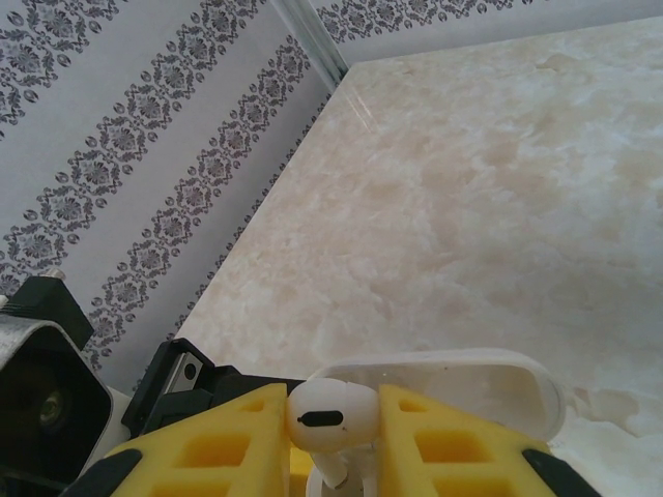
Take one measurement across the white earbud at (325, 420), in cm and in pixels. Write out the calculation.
Actual span ≈ 1.7 cm
Opposite edges: (290, 396), (359, 444)
Apparent span = sqrt((359 - 290)^2 + (444 - 396)^2) = 84 px
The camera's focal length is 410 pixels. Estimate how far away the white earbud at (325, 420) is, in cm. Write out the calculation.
Distance from the camera = focal length * actual span / apparent span = 410 * 1.7 / 84 = 8.3 cm
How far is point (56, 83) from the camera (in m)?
0.50
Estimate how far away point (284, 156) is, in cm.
76.7
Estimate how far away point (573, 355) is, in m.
0.32
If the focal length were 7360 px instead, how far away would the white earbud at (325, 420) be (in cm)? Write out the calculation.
Distance from the camera = focal length * actual span / apparent span = 7360 * 1.7 / 84 = 149.0 cm
